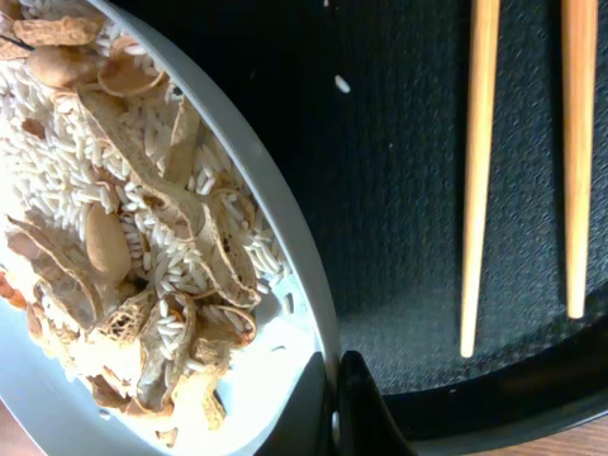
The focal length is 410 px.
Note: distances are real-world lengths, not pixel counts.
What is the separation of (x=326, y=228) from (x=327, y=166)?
0.024m

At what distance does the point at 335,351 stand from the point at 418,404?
0.307ft

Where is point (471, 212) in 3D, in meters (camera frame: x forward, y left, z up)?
(0.128, -0.054, 0.005)

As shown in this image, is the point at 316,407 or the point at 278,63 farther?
the point at 278,63

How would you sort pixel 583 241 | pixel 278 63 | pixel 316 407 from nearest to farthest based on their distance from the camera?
pixel 316 407 < pixel 583 241 < pixel 278 63

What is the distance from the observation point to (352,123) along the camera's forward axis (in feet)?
0.452

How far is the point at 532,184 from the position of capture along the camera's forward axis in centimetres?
12.0

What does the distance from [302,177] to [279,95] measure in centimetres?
3.0

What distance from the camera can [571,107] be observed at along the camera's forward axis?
0.348 feet

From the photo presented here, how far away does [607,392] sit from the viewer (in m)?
0.115

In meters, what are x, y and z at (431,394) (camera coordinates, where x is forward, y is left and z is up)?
(0.160, -0.051, -0.067)

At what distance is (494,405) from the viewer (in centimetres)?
14.1

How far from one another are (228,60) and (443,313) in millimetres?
120

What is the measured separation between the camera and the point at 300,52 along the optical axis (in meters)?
0.137

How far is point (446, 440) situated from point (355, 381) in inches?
3.86

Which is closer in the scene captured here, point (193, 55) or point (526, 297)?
point (526, 297)

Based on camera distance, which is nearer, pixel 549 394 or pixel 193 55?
pixel 549 394

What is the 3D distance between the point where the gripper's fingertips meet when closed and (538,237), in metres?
0.079

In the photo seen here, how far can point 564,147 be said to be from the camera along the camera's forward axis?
0.369ft

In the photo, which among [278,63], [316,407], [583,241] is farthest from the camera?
[278,63]

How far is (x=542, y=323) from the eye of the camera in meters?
0.133

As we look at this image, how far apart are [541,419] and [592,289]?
0.046 m

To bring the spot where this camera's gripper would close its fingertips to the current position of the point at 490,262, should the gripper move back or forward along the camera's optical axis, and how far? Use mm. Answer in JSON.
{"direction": "forward", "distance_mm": 39}

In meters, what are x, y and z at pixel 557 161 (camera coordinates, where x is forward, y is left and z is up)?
(0.114, -0.075, 0.020)

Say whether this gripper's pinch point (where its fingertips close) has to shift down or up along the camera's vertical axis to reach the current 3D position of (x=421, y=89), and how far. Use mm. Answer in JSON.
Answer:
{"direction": "up", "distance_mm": 77}

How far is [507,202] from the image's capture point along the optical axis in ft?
0.410

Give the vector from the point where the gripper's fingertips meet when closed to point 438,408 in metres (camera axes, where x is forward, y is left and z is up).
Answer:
(0.060, -0.045, -0.036)
